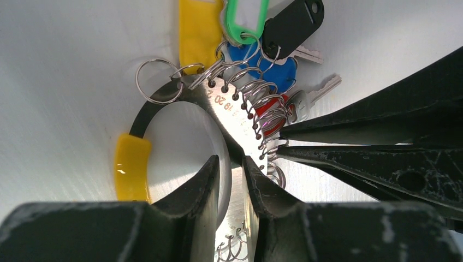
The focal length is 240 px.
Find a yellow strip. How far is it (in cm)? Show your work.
Pixel: (200, 30)
Edge pixels: (179, 34), (221, 34)
Size in pixels = 221 - 179 = 42 px
Real size ≈ 2.1 cm
Depth = focal length · real size / size in pixels = 240 · 2.1 / 42 = 12.0 cm
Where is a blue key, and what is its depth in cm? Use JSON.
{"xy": [280, 75], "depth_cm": 14.1}
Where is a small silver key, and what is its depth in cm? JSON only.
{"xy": [312, 55], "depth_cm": 15.1}
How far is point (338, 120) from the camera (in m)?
0.119
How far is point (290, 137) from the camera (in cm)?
15.3
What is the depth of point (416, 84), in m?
0.092
